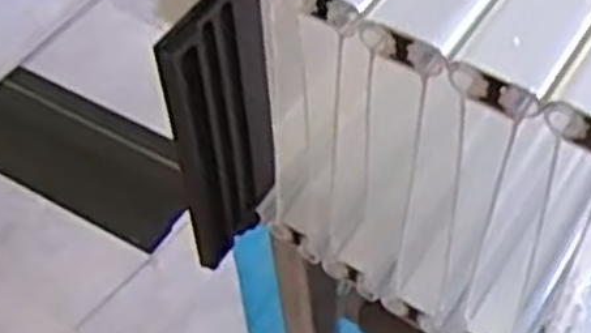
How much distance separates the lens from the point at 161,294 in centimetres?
143.6

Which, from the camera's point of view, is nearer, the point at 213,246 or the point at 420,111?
the point at 420,111

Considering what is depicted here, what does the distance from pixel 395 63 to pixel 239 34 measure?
0.039 m

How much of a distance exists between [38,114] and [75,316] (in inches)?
49.63

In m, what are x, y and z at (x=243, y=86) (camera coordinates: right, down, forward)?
(-0.010, -0.015, 0.190)

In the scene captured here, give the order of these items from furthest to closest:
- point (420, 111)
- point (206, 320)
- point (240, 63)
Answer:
point (206, 320)
point (240, 63)
point (420, 111)

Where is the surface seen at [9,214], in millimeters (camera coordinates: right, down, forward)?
(-441, 74, 1540)

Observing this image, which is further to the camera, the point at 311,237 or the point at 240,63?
the point at 311,237

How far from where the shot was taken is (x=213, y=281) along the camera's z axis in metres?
1.420

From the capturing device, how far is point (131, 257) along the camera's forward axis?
145.3 centimetres

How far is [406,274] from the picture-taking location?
19.5 centimetres

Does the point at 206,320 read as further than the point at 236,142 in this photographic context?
Yes

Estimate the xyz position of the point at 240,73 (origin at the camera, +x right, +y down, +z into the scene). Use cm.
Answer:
(-1.0, -1.8, 18.7)

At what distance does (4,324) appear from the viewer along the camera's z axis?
4.823 feet

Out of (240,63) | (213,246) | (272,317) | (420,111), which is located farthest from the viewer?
(272,317)

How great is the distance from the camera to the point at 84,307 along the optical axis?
145.3 cm

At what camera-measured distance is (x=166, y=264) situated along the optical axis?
57.01 inches

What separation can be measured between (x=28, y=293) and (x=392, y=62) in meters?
1.412

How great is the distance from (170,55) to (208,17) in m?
0.010

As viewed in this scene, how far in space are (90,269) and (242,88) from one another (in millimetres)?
1330

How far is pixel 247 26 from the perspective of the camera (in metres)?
0.177

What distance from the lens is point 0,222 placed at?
5.041ft
